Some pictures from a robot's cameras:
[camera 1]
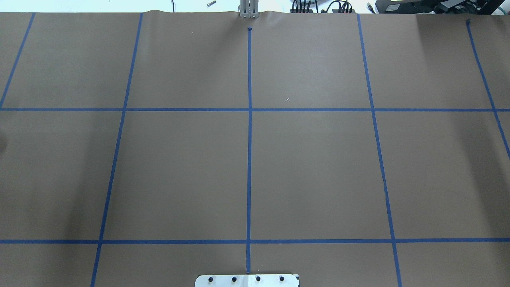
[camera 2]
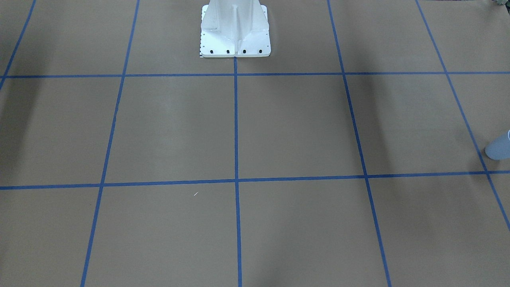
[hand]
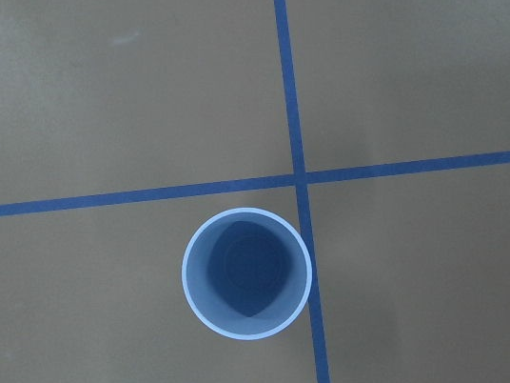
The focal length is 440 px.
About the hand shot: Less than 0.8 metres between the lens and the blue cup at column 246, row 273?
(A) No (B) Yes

(B)

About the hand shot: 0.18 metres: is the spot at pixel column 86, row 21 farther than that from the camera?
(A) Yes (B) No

(A)

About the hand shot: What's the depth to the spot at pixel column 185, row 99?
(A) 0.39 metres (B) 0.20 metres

(A)

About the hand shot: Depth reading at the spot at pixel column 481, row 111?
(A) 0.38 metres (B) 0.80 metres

(A)

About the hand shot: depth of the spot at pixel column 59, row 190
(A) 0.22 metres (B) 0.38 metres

(B)

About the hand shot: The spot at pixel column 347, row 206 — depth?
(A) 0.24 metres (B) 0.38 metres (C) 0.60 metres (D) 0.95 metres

(B)

